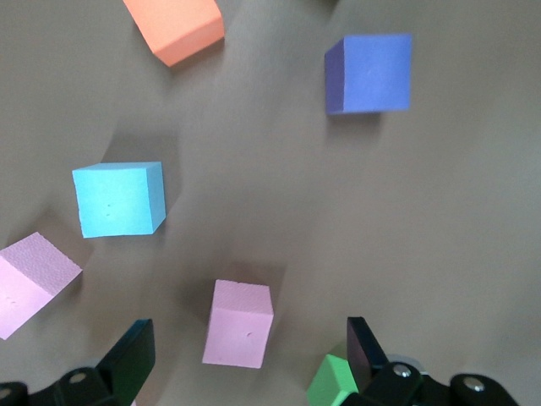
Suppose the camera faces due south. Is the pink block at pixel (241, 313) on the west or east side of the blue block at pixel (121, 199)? West.
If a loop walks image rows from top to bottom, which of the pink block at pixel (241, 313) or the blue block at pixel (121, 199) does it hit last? The pink block.
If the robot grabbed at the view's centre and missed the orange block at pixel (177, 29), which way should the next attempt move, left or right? Left.
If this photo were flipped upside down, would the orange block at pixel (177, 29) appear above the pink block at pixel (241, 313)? No.
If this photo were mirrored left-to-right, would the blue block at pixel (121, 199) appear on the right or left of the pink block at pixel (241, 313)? Right.
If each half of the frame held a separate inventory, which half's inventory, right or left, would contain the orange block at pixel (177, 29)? Left.
